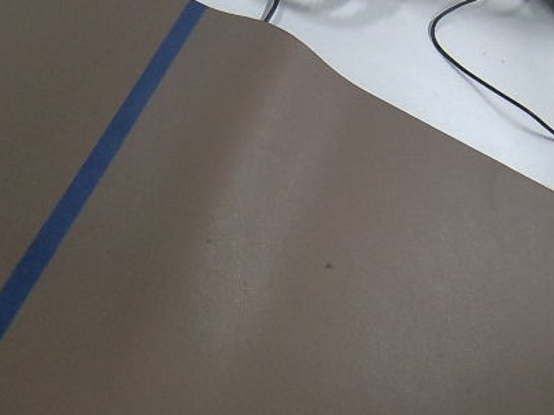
Between the spot at x=137, y=13 and the spot at x=22, y=230, the one that lies farther from the camera is the spot at x=137, y=13.
The distance between the lens and the spot at x=357, y=392 is 29.1 centimeters.
The z-distance from the camera to the spot at x=243, y=317 is 29.1 centimeters.
The spot at x=340, y=207 sits 33.3 centimeters from the camera.
From where the picture was taken, the spot at x=137, y=328 is about 27.5 centimeters away.
The actual distance between the spot at x=357, y=392 and the spot at x=137, y=13 is close to 22.7 centimeters.
